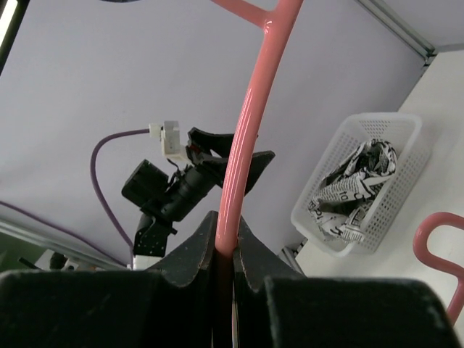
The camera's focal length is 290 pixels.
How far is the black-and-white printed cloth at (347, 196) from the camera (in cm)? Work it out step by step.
Real size ≈ 23.6 cm
Edge pixels: (327, 239), (375, 139)
Size in the image = √((375 - 327)² + (239 - 139)²) = 111 px
Depth = focal length × real size / size in the image = 290 × 23.6 / 111 = 61.7 cm
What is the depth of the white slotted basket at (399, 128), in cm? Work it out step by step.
Real size ≈ 35.0 cm
Edge pixels: (322, 250), (400, 113)
Size in the image = √((400 - 322)² + (250 - 113)²) = 158 px
Depth = focal length × real size / size in the image = 290 × 35.0 / 158 = 64.2 cm
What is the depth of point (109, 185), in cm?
80.4
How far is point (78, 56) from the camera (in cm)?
69.0
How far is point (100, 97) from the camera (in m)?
0.73
